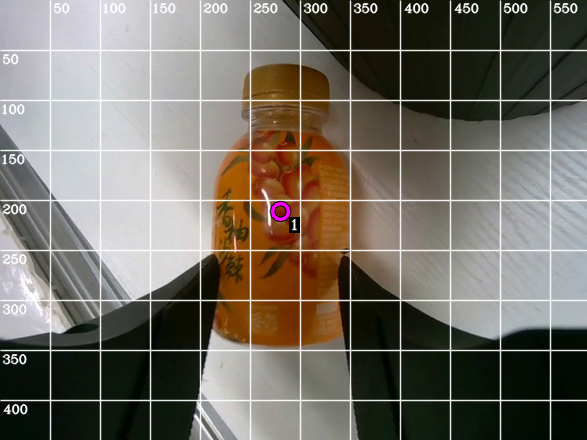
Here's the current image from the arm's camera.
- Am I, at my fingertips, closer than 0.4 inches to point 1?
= no
